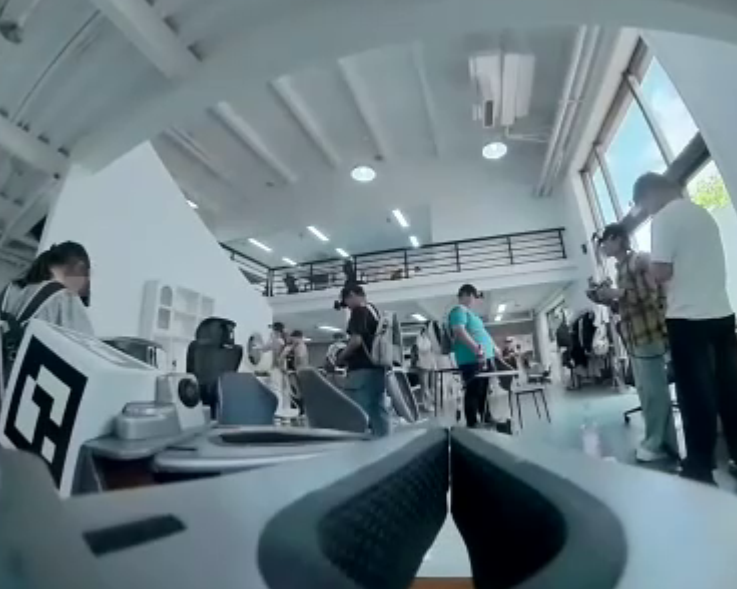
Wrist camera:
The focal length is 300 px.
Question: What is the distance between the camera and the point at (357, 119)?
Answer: approx. 582.1 cm

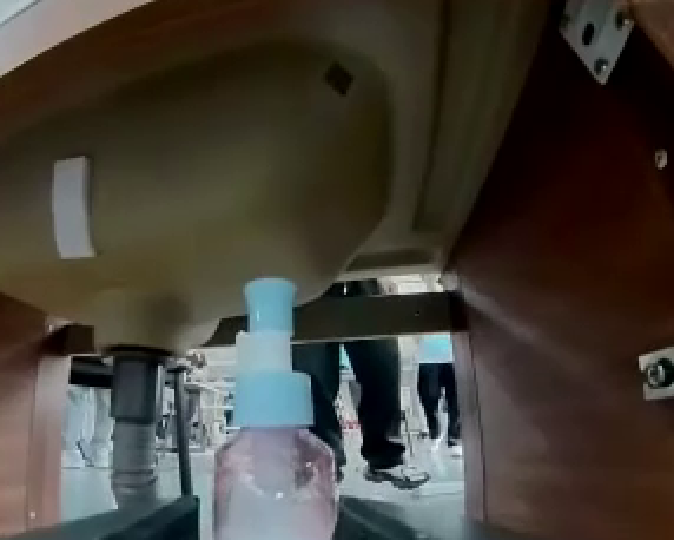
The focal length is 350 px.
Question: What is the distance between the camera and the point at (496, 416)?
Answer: approx. 28.7 cm

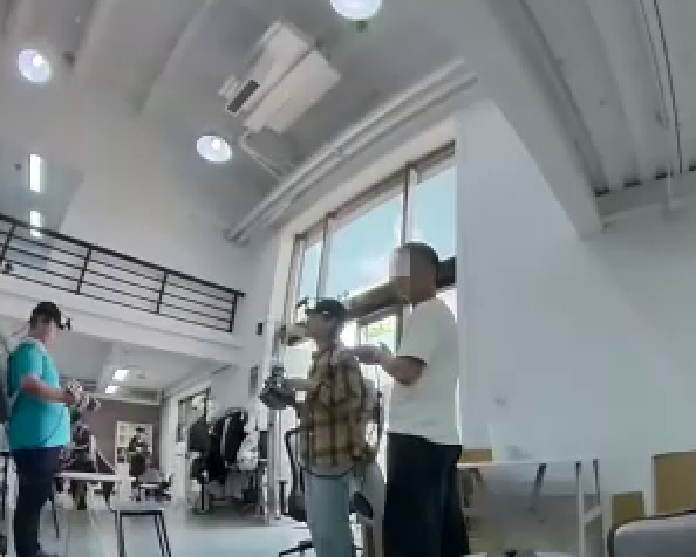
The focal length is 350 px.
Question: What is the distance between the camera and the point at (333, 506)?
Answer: approx. 151.4 cm

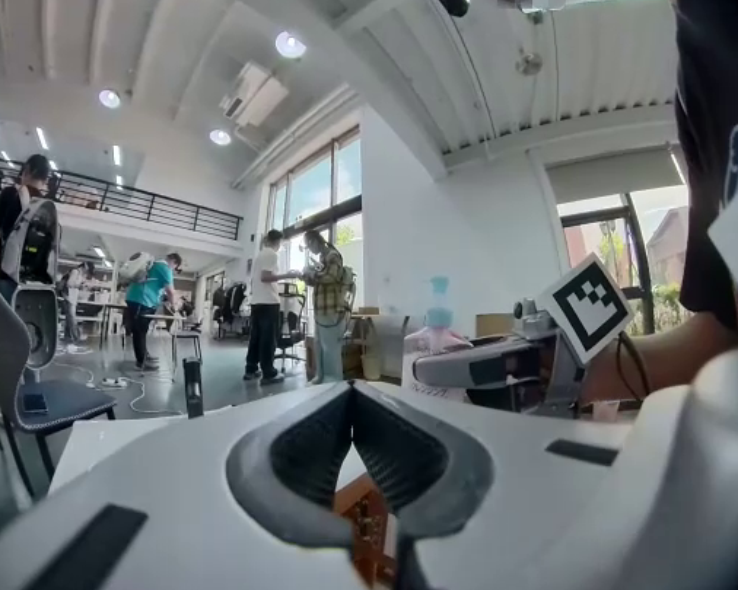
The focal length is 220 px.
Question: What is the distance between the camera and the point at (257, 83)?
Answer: approx. 274.3 cm

